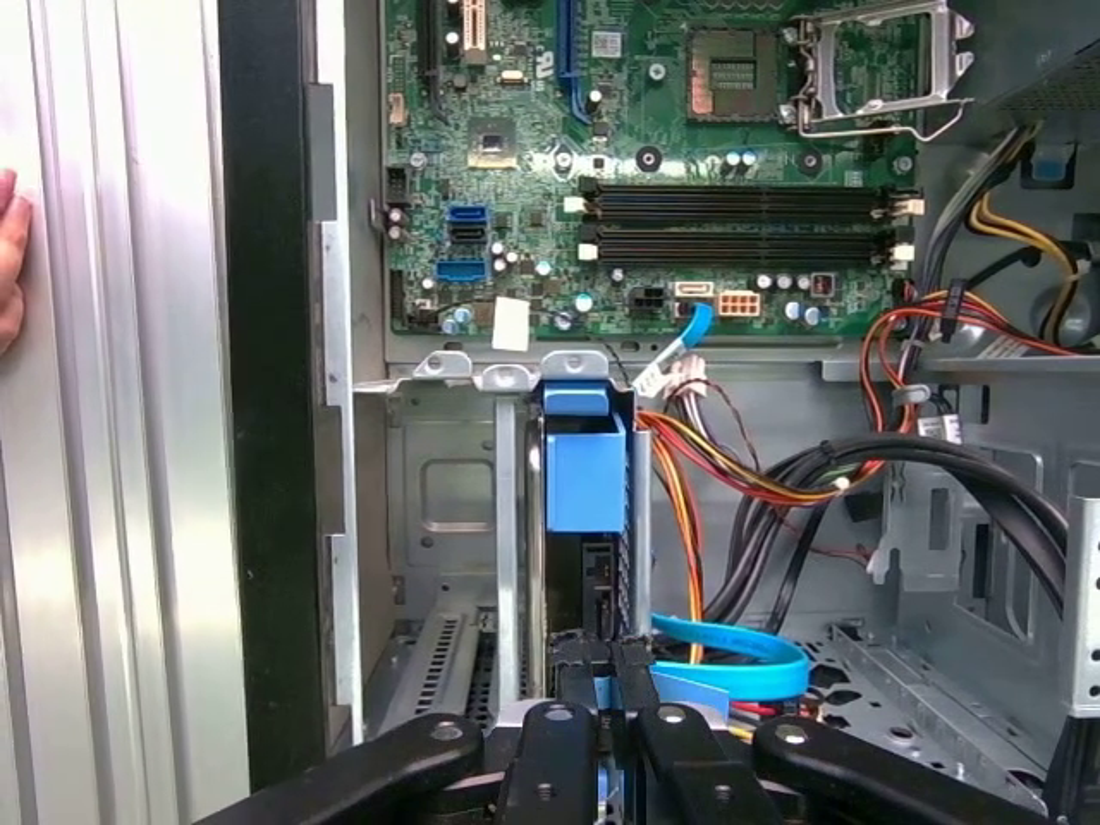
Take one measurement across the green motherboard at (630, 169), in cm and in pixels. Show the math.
Real size ≈ 24.5 cm
Endpoints: (387, 169), (913, 169)
Size in pixels = 913 − 387 = 526 px
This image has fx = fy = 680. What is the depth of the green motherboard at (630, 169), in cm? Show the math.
Depth = focal length × real size / size in pixels = 680 × 24.5 / 526 = 31.7 cm
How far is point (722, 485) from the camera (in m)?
0.337
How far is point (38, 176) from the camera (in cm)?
32.4
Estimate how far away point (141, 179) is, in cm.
32.6
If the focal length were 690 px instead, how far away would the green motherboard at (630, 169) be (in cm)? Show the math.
Depth = focal length × real size / size in pixels = 690 × 24.5 / 526 = 32.1 cm
